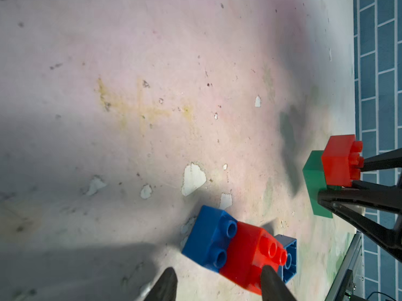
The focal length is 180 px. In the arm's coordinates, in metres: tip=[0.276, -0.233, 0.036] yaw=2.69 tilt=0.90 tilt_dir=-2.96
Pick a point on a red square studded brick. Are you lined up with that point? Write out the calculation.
Red square studded brick: pixel (249, 256)
Spot straight below the gripper: (210, 264)
Offset right in the image ≈ 0.017 m
Offset up in the image ≈ 0.002 m
Image right, in the arm's axes = (cos(yaw), sin(yaw)) = (cos(2.69), sin(2.69)) = (-0.900, 0.436)
Image up, in the arm's axes = (-sin(yaw), cos(yaw)) = (-0.436, -0.900)
Move = offset right × image right + offset up × image up = 0.017 × (-0.900, 0.436) + 0.002 × (-0.436, -0.900) = (-0.016, 0.006) m
Goal = tip + move = (0.276, -0.233) + (-0.016, 0.006) = (0.260, -0.227) m
Length of the move = √((-0.016)² + 0.006²) = 0.017 m
Lined up (within 0.02 m)? 0.017 < 0.02, so yes
